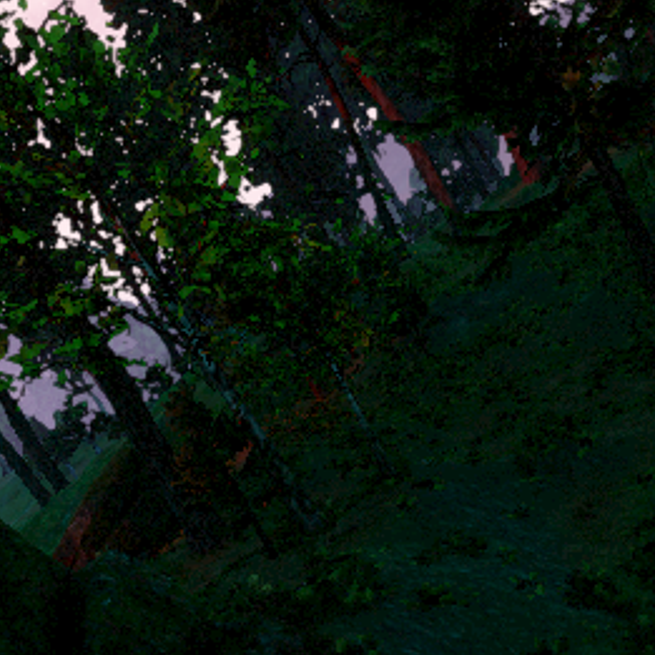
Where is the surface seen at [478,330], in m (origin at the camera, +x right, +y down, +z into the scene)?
(5.56, 0.28, 29.27)

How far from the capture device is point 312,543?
1459 centimetres

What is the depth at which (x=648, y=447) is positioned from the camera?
53.9ft

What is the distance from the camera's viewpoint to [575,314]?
2582cm

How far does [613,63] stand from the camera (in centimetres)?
1587

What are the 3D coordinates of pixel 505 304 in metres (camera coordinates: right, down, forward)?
(6.52, -0.63, 29.12)

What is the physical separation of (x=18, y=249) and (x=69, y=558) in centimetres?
1022

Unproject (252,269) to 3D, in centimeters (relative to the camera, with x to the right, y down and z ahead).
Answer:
(-143, -100, 1621)

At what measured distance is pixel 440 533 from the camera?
46.6 feet

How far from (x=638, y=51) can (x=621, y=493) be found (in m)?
50.0

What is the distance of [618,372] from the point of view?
2116 centimetres

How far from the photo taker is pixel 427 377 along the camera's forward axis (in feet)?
91.4

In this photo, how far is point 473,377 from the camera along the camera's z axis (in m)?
26.8

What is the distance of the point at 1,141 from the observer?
1763 cm

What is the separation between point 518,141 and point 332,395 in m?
10.6
